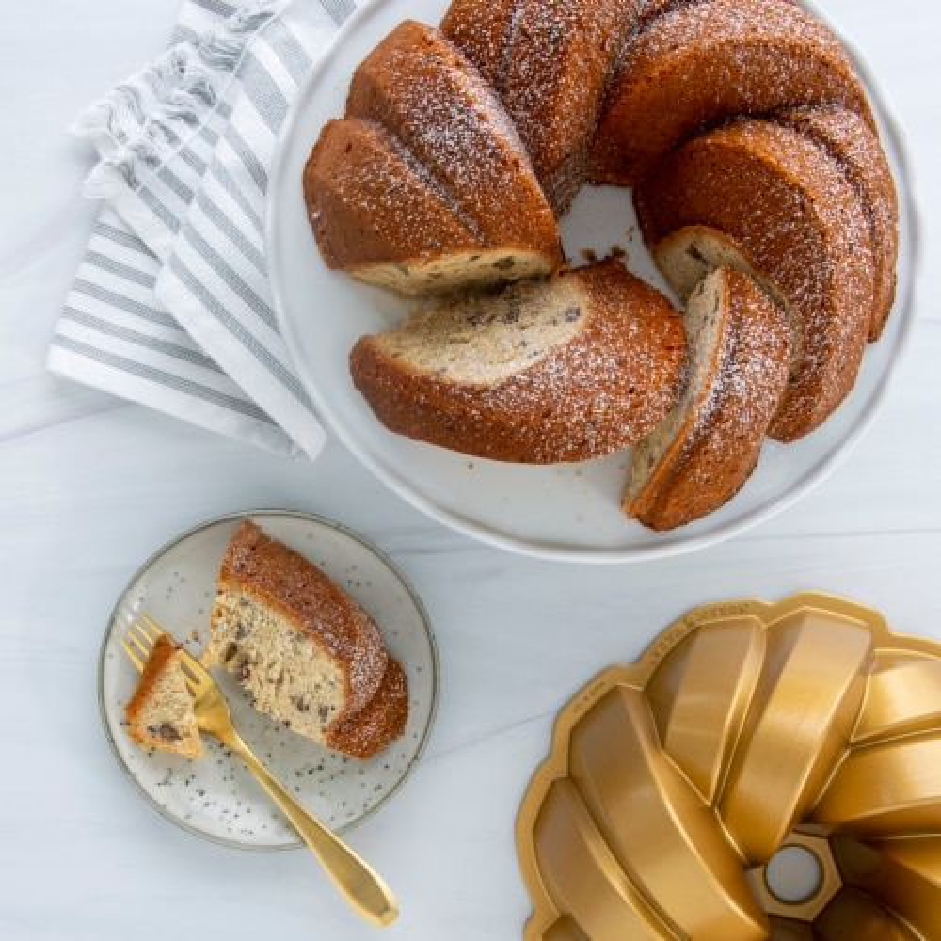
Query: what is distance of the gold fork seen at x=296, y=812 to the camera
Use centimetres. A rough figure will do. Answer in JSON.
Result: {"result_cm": 81}
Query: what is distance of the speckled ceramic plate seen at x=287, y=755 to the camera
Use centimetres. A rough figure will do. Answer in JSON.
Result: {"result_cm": 83}
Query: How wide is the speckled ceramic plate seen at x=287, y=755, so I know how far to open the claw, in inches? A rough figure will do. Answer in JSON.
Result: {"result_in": 6}
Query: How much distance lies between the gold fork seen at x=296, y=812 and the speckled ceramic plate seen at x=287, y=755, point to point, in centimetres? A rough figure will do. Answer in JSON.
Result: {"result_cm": 3}
